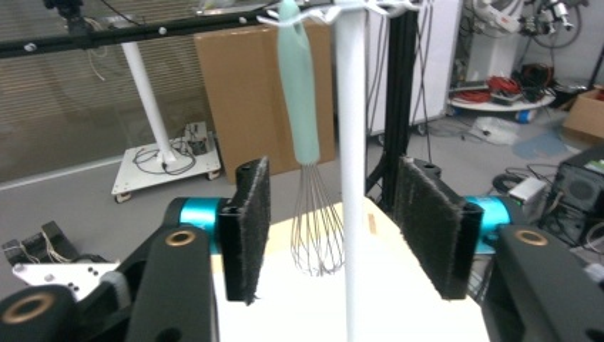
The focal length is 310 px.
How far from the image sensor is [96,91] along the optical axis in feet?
7.098

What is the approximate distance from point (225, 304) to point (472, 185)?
169.5cm

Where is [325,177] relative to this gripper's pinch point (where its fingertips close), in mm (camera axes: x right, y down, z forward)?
(139, 41, 1862)

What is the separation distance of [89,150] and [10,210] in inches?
23.49

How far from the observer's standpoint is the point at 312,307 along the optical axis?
0.466m

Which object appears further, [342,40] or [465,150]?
[465,150]

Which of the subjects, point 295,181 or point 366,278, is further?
point 295,181

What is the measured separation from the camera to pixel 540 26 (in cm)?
226.8

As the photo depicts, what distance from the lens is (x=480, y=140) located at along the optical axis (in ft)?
7.270

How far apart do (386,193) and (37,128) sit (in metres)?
2.363

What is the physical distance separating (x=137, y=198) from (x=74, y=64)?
1031 mm

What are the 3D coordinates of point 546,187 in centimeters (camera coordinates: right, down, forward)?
(115.2, 8.3, 144.9)

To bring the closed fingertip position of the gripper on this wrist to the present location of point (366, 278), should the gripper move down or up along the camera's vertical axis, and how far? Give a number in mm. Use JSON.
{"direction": "down", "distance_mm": 173}

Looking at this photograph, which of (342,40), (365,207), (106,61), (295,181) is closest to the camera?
(342,40)

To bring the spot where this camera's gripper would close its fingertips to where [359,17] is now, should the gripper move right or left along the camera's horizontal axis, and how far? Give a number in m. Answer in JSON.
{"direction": "right", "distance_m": 0.027}

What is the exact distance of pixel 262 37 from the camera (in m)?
1.626

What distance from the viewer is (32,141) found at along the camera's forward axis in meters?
2.151

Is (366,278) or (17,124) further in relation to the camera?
(17,124)

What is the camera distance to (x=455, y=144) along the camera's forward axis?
2200mm

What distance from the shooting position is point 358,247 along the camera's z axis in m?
0.282

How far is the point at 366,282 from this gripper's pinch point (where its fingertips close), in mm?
441

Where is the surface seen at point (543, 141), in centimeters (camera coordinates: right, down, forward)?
(166.3, -19.4, 211.8)

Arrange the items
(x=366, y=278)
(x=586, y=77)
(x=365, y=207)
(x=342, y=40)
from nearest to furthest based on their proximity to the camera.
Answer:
(x=342, y=40) → (x=366, y=278) → (x=365, y=207) → (x=586, y=77)

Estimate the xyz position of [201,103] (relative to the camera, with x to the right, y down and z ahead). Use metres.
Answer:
(-0.771, -0.511, 2.371)

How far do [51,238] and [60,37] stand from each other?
1044mm

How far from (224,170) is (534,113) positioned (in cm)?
246.6

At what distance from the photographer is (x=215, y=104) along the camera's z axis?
5.612ft
